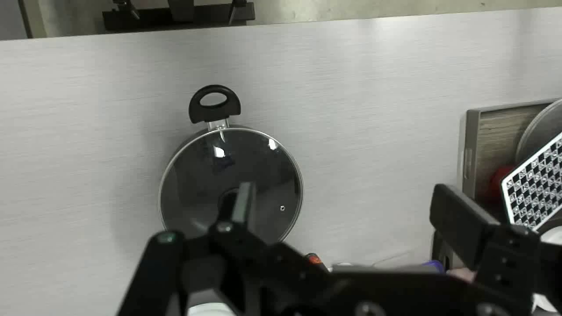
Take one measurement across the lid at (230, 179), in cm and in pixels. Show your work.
Real size ≈ 23.2 cm
Edge pixels: (164, 176), (301, 184)
Size in the image = √((301 − 164)² + (184 − 176)²) = 137 px
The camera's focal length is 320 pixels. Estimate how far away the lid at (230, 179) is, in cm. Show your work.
Depth = focal length × real size / size in the image = 320 × 23.2 / 137 = 54.2 cm
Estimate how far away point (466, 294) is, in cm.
8.2
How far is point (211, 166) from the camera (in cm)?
56.1
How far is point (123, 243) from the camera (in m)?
0.634
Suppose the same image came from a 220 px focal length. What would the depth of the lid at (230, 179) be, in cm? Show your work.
Depth = focal length × real size / size in the image = 220 × 23.2 / 137 = 37.3 cm
